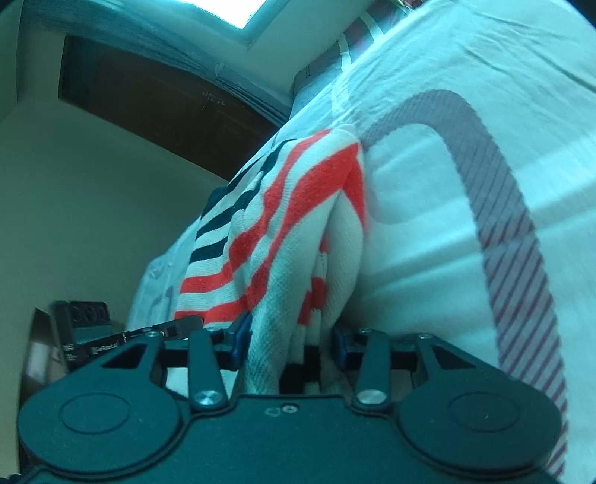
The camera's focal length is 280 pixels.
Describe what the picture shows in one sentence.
A dark gripper is at a crumpled white cloth with red and black stripes, lying on a pale patterned sheet in a room with a bright window and a dark brown panel behind.

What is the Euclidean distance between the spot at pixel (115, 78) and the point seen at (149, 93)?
around 33.6 centimetres

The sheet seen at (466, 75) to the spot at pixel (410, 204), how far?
around 10.1 centimetres

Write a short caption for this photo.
A gripper reaches toward a striped piece of fabric on a bed.

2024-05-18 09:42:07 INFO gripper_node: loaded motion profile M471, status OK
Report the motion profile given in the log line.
The motion profile is M471.

